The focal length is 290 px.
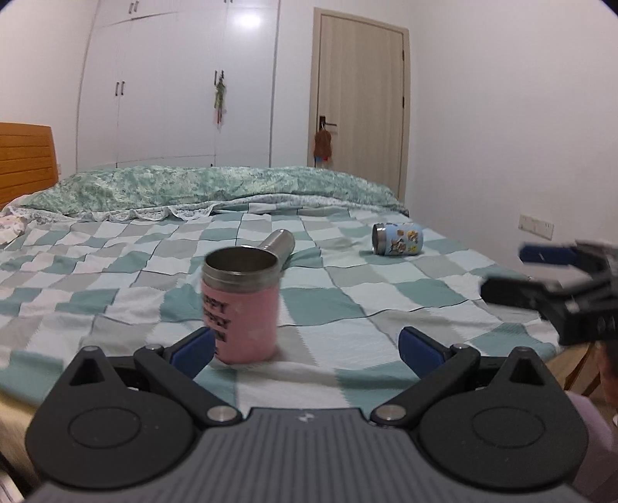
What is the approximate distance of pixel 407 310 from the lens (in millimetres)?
411

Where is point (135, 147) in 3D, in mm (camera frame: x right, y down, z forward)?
(-1365, -877, 1877)

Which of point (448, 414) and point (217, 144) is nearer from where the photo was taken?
point (448, 414)

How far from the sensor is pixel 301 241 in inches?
29.14

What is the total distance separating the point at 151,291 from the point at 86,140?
2312 mm

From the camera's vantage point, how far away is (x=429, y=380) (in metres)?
0.072

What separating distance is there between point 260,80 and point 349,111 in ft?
2.542

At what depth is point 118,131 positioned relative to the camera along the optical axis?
1793mm

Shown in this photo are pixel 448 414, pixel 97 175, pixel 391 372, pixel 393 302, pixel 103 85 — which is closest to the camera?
pixel 448 414

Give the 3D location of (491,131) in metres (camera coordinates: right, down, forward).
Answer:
(1.192, -0.820, 1.465)

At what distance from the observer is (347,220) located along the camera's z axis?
1.006 metres

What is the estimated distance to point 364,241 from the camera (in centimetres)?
75.9

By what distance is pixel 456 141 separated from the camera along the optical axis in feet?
5.965

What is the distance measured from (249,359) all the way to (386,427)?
24.3 centimetres

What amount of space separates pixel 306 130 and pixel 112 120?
1.622 meters

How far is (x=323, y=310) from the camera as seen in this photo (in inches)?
16.05

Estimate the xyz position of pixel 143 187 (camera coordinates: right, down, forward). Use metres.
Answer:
(-0.706, -0.306, 1.073)

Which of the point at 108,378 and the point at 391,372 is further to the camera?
the point at 391,372

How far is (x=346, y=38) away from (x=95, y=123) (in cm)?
222.6

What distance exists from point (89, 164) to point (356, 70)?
238.3 cm

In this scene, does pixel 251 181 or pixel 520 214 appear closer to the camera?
pixel 251 181

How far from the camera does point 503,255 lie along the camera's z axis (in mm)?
1497

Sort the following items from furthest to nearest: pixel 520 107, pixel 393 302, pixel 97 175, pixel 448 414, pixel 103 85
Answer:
pixel 103 85 > pixel 520 107 > pixel 97 175 > pixel 393 302 > pixel 448 414
